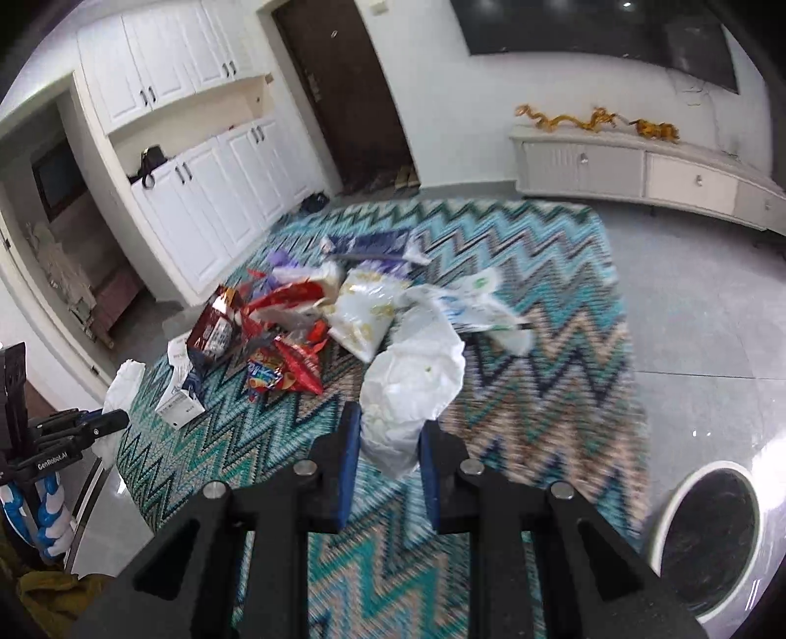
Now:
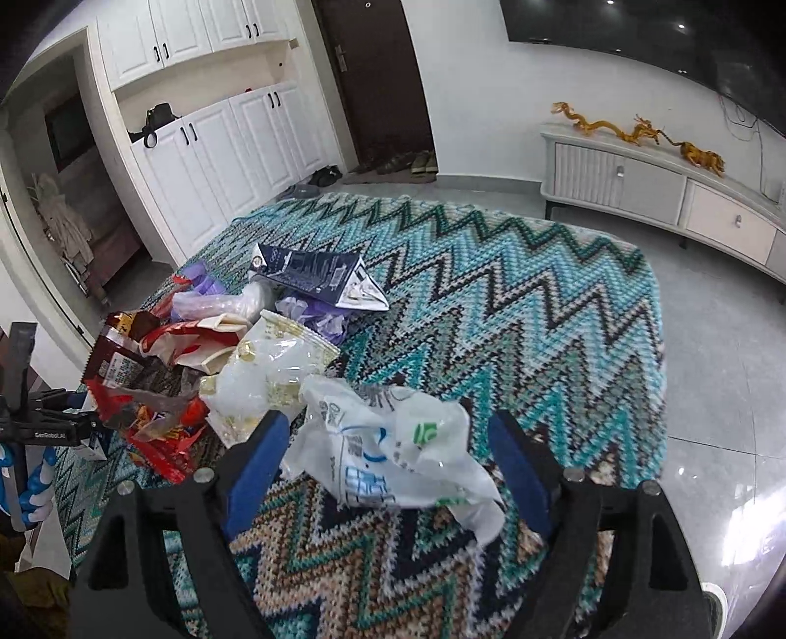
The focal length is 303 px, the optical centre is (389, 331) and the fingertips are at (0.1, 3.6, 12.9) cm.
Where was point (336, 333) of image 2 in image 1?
[406, 274]
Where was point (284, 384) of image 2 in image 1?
[380, 306]
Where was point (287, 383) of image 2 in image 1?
[382, 305]
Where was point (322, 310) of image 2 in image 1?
[392, 263]
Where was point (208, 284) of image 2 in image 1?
[294, 264]
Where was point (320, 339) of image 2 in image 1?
[396, 279]
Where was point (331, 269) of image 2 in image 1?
[393, 239]
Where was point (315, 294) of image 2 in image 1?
[385, 256]
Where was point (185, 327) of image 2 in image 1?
[294, 285]
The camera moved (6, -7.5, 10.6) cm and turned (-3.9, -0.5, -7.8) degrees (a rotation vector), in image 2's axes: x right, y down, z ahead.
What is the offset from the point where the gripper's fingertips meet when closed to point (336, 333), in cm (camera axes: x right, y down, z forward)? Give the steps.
Same point in image 1: (406, 274)
Lens distortion: small
Corrected for the turn = (406, 274) rotated by (3.9, 0.5, 7.8) degrees = (418, 255)
Parallax in x = 418 - 336 = 82 px
Pixels from centre = 418 - 389 = 29 px
Depth = (focal length * move right - pixels from centre * move ahead) / parallax = (303 * 6 - 29 * 10.6) / 82 = (1818 - 307.4) / 82 = 1510.6 / 82 = 18.4 cm
Right of the camera = (x - centre x) * depth / focal length = (336 - 389) * 18.4 / 303 = -3.2 cm
Down from the camera = (y - centre y) * depth / focal length = (333 - 331) * 18.4 / 303 = 0.1 cm
From the fingertips = (right, down, depth) - fingertips = (-3.2, 0.1, 18.4) - (0.1, 3.6, 12.9) = (-3.3, -3.5, 5.5) cm
Between the fingers? no
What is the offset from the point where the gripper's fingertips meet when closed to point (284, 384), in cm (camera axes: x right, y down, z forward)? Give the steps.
Same point in image 1: (380, 306)
Lens distortion: small
Corrected for the turn = (380, 306) rotated by (3.9, 0.5, 7.8) degrees = (387, 284)
Parallax in x = 387 - 284 = 103 px
Pixels from centre = 387 - 389 = -2 px
Depth = (focal length * move right - pixels from centre * move ahead) / parallax = (303 * 6 - (-2) * 10.6) / 103 = (1818 - (-21.2)) / 103 = 1839.2 / 103 = 17.9 cm
Right of the camera: about -6.5 cm
Down from the camera: about 3.3 cm
From the fingertips = (right, down, depth) - fingertips = (-6.5, 3.3, 17.9) - (0.1, 3.6, 12.9) = (-6.6, -0.3, 5.0) cm
Between the fingers? no
